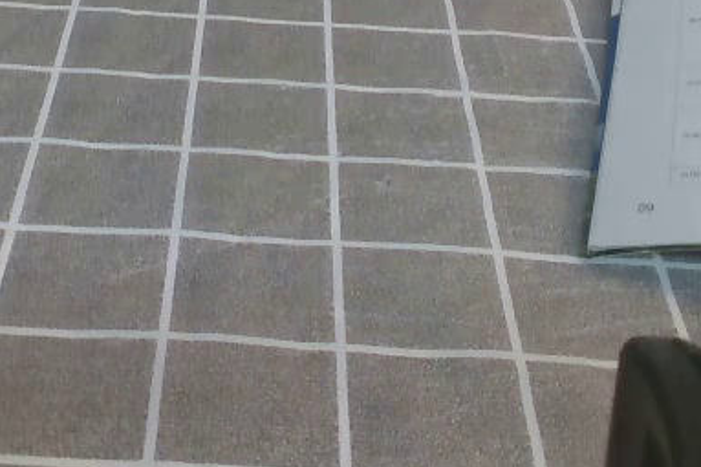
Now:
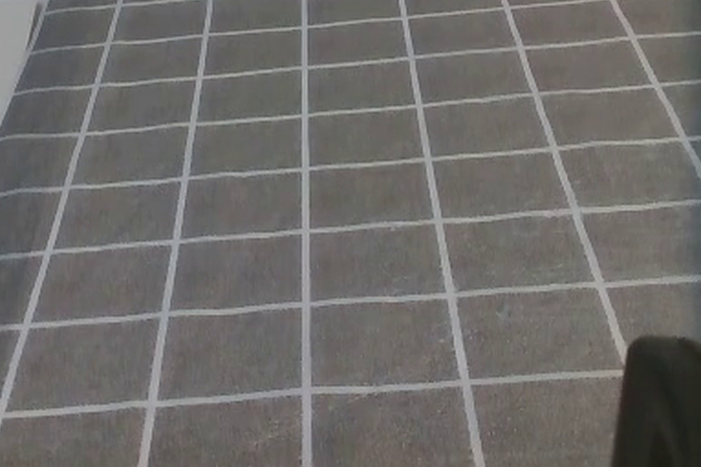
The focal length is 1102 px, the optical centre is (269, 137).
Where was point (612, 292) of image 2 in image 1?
[490, 175]
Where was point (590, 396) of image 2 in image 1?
[455, 269]
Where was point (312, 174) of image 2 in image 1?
[207, 23]
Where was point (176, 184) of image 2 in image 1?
[64, 12]
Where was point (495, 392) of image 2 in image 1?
[364, 255]
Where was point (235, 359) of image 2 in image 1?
[105, 193]
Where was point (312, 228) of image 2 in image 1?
[201, 75]
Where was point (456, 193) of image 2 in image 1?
[352, 61]
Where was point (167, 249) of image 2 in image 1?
[46, 76]
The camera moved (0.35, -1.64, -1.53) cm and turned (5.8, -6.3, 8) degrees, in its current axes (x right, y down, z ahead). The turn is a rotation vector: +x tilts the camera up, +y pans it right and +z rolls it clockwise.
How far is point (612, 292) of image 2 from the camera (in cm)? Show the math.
Same point in image 1: (490, 175)
Lens distortion: small
With the camera's turn undone = (490, 175) rotated by (-5.8, 6.3, -8) degrees = (633, 249)
Parallax in y = 249 - 292 = -43 px
Pixels from centre = 249 - 137 = 112 px
Depth = (focal length * move down - pixels from centre * move ahead) / parallax = (1102 * (-1.64) - 112 * (-1.53)) / (-43) = (-1807.28 - (-171.36)) / (-43) = -1635.92 / (-43) = 38.0 cm
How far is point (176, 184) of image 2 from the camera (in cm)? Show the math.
Same point in image 1: (64, 12)
Lens distortion: small
With the camera's turn undone = (64, 12) rotated by (-5.8, 6.3, -8) degrees = (180, 146)
Parallax in y = 146 - 184 = -38 px
Pixels from centre = 146 - 137 = 9 px
Depth = (focal length * move down - pixels from centre * move ahead) / parallax = (1102 * (-1.64) - 9 * (-1.53)) / (-38) = (-1807.28 - (-13.77)) / (-38) = -1793.51 / (-38) = 47.2 cm
